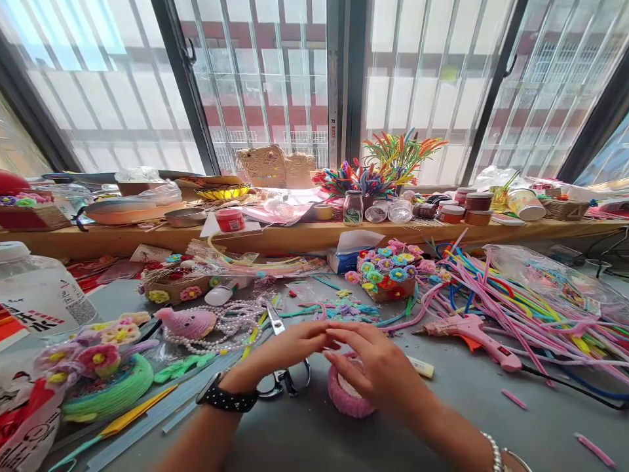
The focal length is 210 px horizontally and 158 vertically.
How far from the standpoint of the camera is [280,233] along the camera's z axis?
560mm

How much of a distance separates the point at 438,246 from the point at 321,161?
33.03 inches

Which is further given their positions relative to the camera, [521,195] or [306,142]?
[306,142]

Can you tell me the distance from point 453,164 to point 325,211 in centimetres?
95.8

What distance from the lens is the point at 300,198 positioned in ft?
2.850

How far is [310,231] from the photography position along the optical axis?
56.2cm

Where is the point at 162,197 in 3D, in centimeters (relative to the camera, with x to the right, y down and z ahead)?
(-45.4, -15.7, 68.4)

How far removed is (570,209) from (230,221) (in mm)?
982

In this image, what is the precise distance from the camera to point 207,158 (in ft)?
3.598

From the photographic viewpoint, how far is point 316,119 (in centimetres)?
100.2

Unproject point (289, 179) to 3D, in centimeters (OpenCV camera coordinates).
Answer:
(-12.5, -40.0, 111.4)

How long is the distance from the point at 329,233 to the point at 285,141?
0.837 m

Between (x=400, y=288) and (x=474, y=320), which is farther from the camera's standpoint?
(x=400, y=288)

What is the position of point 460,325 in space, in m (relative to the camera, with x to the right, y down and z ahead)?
(0.250, 0.204, 0.332)

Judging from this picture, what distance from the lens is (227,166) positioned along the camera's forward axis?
1207 mm

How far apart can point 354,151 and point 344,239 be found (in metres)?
0.749

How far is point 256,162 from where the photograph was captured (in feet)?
3.597

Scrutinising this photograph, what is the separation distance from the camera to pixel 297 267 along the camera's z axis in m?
0.551

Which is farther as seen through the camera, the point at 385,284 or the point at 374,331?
the point at 385,284

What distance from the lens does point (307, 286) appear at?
50.4cm

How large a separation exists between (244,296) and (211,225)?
0.249 m

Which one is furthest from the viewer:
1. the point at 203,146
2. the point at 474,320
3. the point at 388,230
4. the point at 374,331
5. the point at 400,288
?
the point at 203,146

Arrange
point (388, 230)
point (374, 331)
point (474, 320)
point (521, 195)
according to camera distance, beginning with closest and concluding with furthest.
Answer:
point (374, 331) < point (474, 320) < point (388, 230) < point (521, 195)
